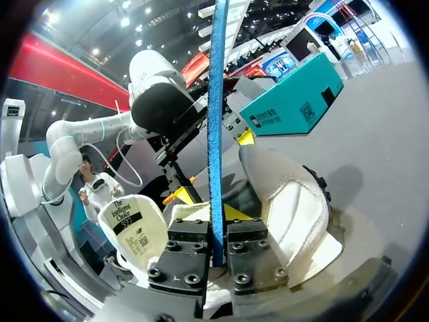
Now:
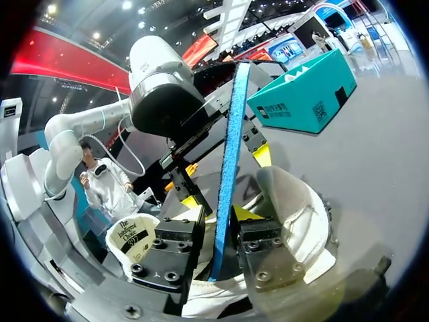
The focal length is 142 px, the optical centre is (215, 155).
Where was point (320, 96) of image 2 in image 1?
[306, 97]
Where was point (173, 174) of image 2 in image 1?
[167, 168]
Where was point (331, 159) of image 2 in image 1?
[321, 152]
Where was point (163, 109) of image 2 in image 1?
[159, 105]
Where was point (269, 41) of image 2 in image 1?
[262, 56]
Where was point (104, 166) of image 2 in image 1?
[102, 181]
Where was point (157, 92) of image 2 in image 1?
[153, 89]
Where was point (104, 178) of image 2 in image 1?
[101, 192]
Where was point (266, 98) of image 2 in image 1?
[257, 106]
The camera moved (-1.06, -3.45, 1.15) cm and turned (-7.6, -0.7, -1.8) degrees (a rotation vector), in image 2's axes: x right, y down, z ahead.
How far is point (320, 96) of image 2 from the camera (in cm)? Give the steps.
Match in image 1: (306, 97)
Lens distortion: too large to triangulate
Depth ≈ 24.9 cm
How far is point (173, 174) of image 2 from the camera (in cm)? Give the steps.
Match in image 1: (167, 168)
Lens distortion: small
With the camera's turn undone = (167, 168) rotated by (7.6, 0.7, 1.8) degrees = (169, 148)
Parallax in y = 148 - 174 = -26 px
Pixels from centre = 148 - 155 = -7 px
Depth = (focal length × move down - pixels from centre × move ahead) / parallax = (142 × (-3.45) - (-7) × 1.15) / (-26) = (-489.9 - (-8.05)) / (-26) = -481.85 / (-26) = 18.5 cm
